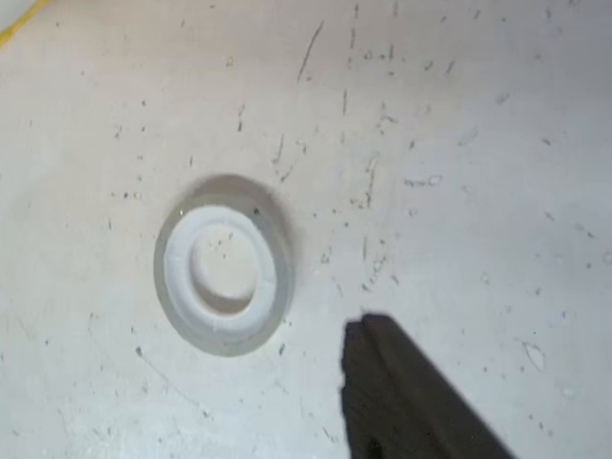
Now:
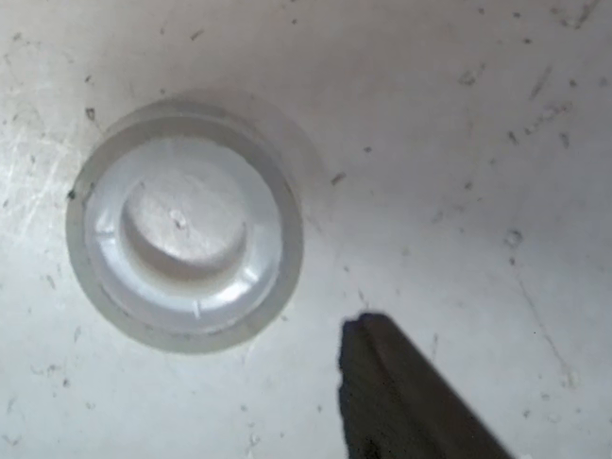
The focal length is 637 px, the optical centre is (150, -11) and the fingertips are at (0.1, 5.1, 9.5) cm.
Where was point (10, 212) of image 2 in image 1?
[112, 437]
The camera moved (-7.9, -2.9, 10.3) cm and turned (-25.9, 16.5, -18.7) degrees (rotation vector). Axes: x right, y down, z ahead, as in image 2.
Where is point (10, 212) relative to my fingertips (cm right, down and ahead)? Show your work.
Match in image 1: (112, 437)
Lens distortion: small, but non-square pixels can throw off triangulation
Estimated depth ≈ 13.9 cm
Right of the camera ≈ -3.0 cm
Down from the camera ≈ 4.6 cm
Offset = (right, down, depth) - fingertips = (-3.0, 4.6, 13.9) - (0.1, 5.1, 9.5) = (-3.1, -0.5, 4.4) cm
Between the fingers? no
